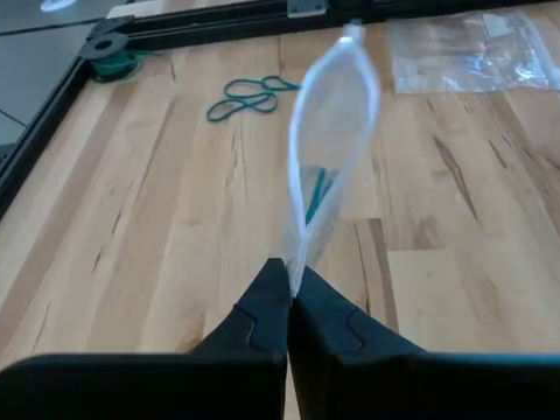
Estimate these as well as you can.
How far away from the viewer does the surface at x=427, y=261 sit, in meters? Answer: 0.279 m
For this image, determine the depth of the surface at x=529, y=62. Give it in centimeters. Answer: 41.6 cm
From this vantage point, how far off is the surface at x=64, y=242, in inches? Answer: 12.9 in
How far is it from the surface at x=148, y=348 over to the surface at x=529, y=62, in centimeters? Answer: 46.2 cm
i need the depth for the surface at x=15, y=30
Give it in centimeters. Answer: 269.6 cm
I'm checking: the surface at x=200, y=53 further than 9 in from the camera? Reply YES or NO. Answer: YES
